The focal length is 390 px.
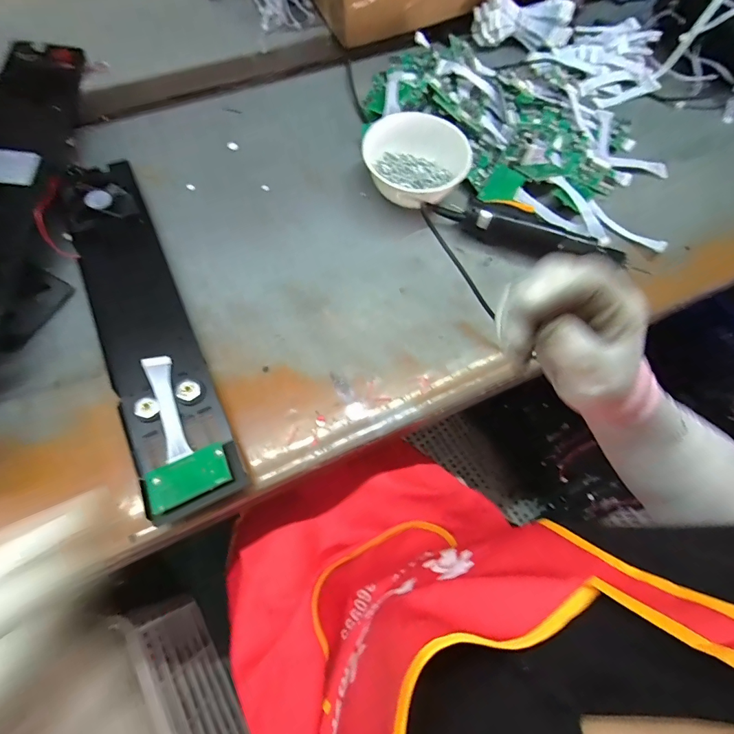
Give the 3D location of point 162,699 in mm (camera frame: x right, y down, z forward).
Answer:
(-375, 609, 723)

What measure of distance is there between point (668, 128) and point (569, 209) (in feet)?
1.317

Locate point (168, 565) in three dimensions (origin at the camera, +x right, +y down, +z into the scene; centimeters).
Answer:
(-55.4, 55.4, 109.8)

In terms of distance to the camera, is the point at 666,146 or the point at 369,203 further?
the point at 666,146

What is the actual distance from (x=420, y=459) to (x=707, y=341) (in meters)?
0.919

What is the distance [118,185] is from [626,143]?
0.760 meters

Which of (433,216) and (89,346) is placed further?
(433,216)

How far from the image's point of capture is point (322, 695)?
1.277ft

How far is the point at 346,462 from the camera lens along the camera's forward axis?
0.552m

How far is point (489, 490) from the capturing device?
1.157m

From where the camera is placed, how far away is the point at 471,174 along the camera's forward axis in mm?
571

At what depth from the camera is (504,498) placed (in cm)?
115.0

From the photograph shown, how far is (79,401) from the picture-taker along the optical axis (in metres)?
0.452

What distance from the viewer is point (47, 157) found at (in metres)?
0.573

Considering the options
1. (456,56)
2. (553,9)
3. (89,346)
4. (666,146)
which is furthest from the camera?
(666,146)

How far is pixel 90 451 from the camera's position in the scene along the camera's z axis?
0.441 metres

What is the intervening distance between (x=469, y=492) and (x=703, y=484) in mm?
263

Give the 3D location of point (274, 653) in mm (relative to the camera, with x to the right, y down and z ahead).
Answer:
(-97, 302, 415)

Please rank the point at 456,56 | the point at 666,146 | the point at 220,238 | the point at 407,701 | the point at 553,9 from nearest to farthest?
the point at 407,701 → the point at 220,238 → the point at 456,56 → the point at 553,9 → the point at 666,146

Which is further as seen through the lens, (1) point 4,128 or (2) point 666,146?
(2) point 666,146

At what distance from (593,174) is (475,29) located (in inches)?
14.62

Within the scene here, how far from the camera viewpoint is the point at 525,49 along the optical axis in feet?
2.358

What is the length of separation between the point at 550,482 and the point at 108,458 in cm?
101.8
